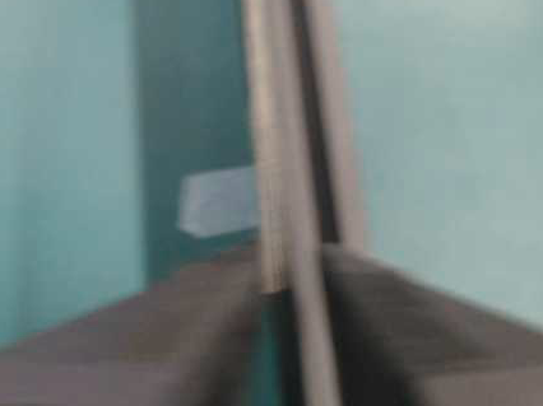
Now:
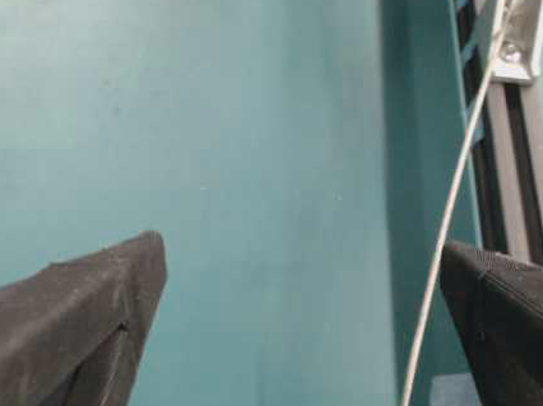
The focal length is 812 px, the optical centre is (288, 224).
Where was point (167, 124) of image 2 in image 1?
out of view
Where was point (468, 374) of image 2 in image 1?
[227, 172]
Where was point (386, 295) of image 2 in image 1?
[126, 86]
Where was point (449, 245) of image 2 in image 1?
moved
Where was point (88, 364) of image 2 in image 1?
on the gripper
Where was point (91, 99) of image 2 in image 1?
out of view
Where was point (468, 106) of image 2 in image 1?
out of view
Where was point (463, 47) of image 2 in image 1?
out of view
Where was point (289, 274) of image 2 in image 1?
out of view
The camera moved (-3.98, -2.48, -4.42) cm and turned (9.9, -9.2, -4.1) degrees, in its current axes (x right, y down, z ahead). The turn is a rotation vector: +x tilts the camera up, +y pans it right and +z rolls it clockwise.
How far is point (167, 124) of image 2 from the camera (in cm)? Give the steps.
Same point in image 1: out of view, so can't triangulate
Estimated depth ≈ 29.7 cm
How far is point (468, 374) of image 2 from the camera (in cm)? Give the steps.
Same point in image 1: (227, 172)
Lens distortion: small
With the camera's turn undone = (227, 172) rotated by (-9.9, 9.2, 4.1) degrees = (357, 313)
Parallax in x = 357 - 468 = -111 px
Pixels from centre = 357 - 288 = 69 px
Depth = (focal length · move right - pixels from centre · move ahead) / parallax = (812 · (-3.98) - 69 · (-4.42)) / (-111) = (-3231.76 - (-304.98)) / (-111) = -2926.78 / (-111) = 26.4 cm
